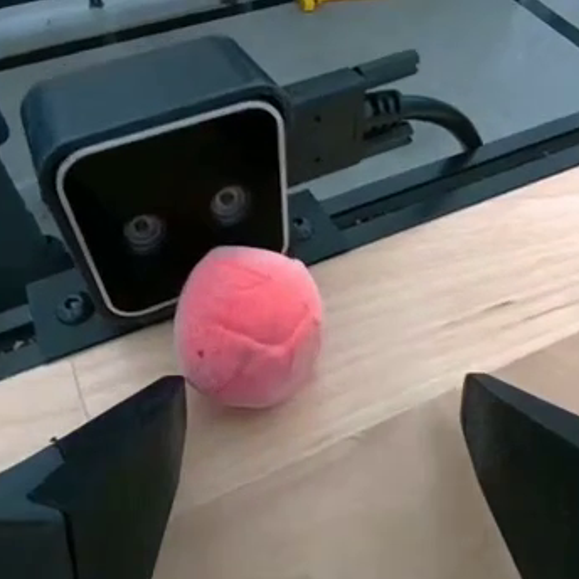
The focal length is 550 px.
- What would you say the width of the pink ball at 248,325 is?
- 0.029 metres
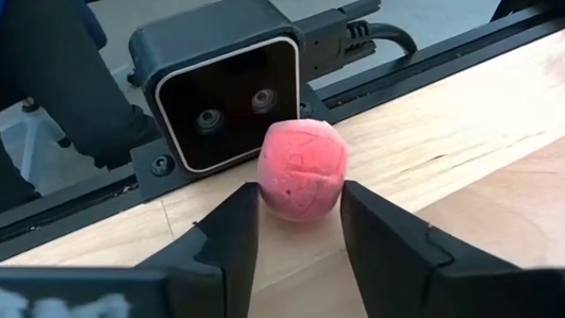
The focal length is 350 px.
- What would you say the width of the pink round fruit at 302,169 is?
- 0.025 metres
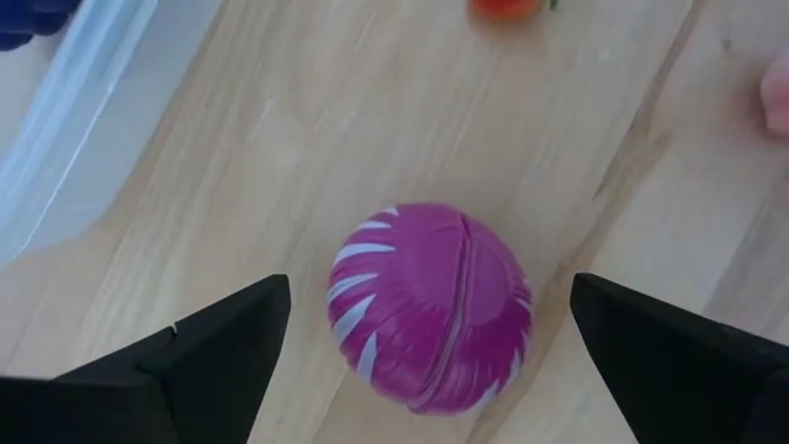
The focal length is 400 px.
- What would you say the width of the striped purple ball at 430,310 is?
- 0.054 metres
